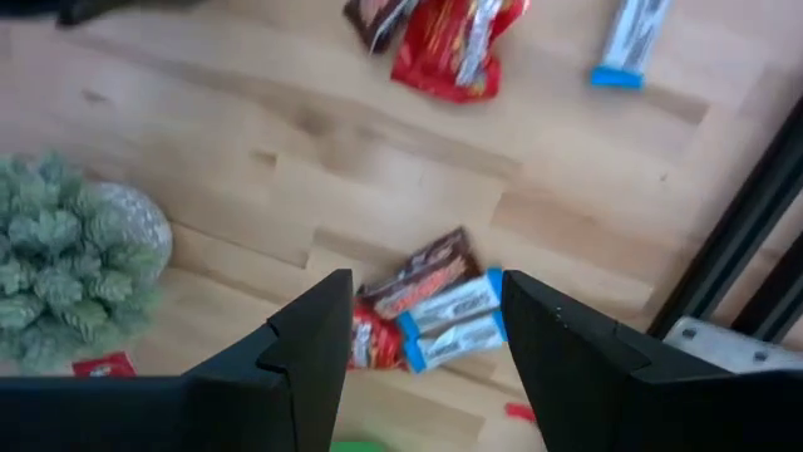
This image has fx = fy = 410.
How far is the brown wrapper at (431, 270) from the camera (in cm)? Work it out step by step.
Actual span ≈ 9.1 cm
Opposite edges: (366, 303), (471, 251)
Span in pixels = √((471 - 366)² + (303 - 251)²) = 117 px
Depth = focal length · actual span / span in pixels = 410 · 9.1 / 117 = 31.9 cm
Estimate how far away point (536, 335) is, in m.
0.085
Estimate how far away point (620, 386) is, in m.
0.059
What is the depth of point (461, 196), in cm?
30.9
